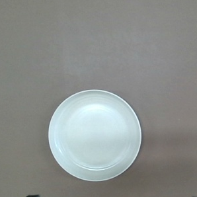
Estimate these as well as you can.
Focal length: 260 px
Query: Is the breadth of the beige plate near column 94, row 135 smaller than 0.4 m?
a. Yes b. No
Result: a. Yes
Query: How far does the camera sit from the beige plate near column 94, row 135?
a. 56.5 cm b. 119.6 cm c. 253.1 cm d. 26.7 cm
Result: a. 56.5 cm
